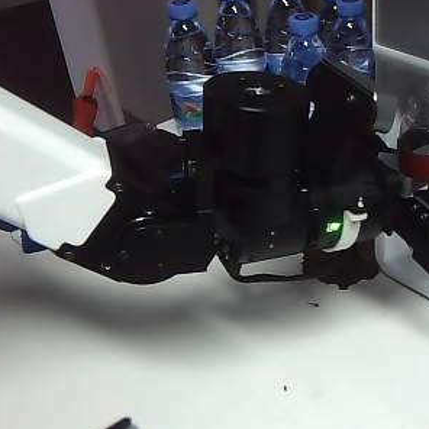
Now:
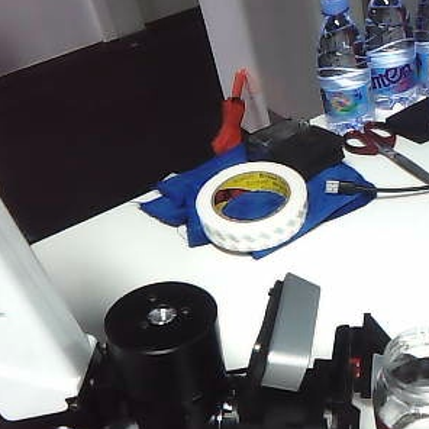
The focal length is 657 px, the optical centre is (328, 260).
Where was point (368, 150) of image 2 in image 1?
hidden
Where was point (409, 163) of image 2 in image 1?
hidden
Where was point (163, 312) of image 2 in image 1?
moved
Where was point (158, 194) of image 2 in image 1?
out of view
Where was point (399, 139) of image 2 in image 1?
hidden
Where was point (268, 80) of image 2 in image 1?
[123, 80]
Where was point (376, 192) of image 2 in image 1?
hidden
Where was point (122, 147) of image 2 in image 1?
out of view
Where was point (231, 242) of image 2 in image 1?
hidden
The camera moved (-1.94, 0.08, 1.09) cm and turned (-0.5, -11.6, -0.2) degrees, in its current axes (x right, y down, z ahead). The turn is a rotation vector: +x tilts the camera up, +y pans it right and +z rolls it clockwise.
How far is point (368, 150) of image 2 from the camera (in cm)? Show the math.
In image 1: hidden, so can't triangulate
Depth by eye: about 81.9 cm
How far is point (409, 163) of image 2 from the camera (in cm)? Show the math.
In image 1: hidden, so can't triangulate
Depth by eye: about 78.5 cm
